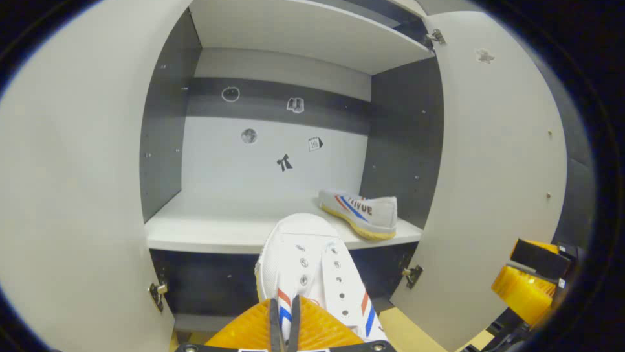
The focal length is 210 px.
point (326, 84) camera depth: 34.8 cm
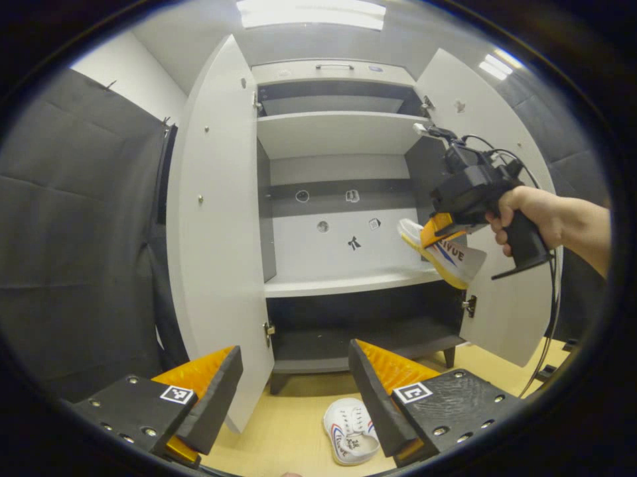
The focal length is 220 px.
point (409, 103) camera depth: 55.8 cm
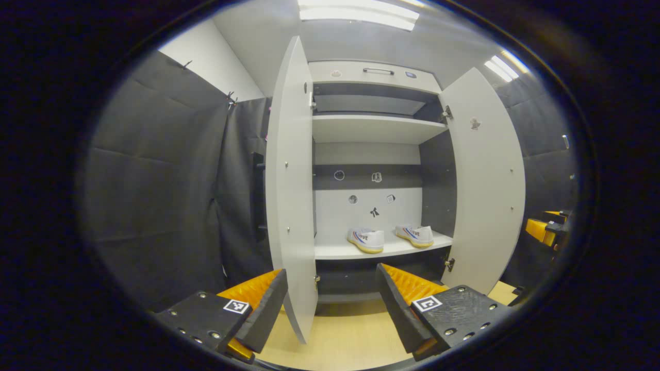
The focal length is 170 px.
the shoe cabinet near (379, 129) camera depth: 58.2 cm
